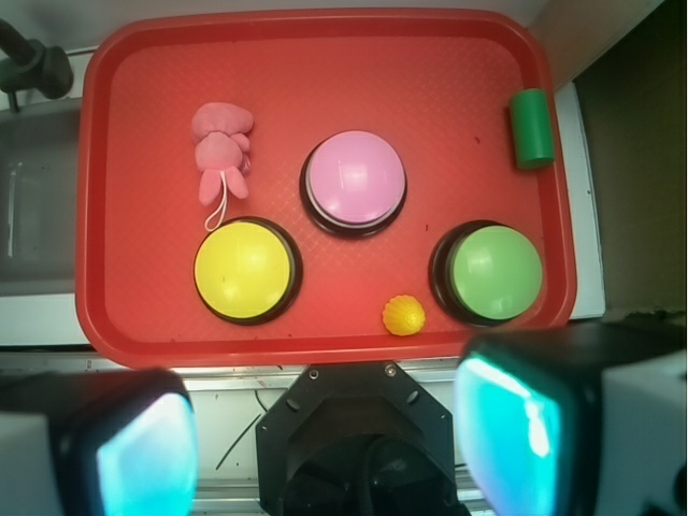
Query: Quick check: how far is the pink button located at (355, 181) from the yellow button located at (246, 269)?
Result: about 0.102 metres
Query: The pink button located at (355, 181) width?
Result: about 0.076 metres
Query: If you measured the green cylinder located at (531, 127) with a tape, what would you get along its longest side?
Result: about 0.065 metres
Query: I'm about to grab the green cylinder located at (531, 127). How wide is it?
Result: about 0.030 metres
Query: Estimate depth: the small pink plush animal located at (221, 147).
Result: about 0.259 metres
